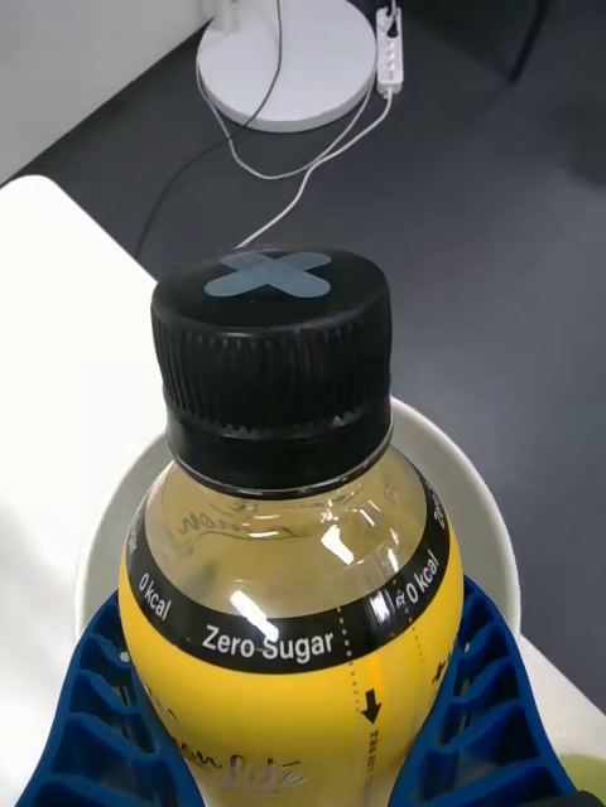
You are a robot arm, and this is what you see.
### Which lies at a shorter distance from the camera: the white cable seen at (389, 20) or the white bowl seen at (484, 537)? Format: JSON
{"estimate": "white bowl"}

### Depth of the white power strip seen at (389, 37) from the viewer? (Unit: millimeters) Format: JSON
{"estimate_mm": 1547}

